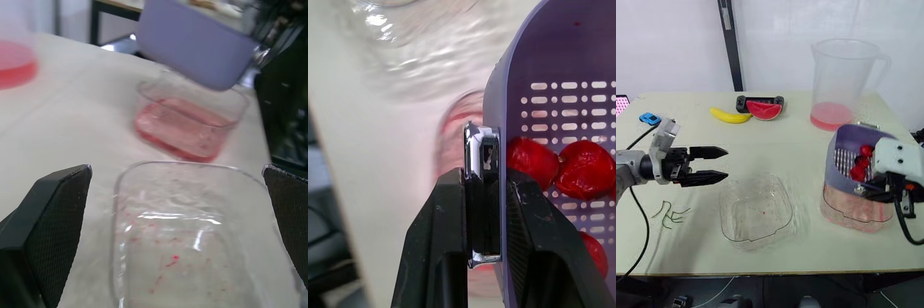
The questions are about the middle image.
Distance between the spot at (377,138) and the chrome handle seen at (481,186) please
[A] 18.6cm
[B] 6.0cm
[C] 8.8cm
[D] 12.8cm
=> [A]
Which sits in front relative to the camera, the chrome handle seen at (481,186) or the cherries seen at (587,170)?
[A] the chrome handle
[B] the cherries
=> [A]
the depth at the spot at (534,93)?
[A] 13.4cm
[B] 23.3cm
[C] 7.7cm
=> [A]
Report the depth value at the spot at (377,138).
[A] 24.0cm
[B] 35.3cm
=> [A]
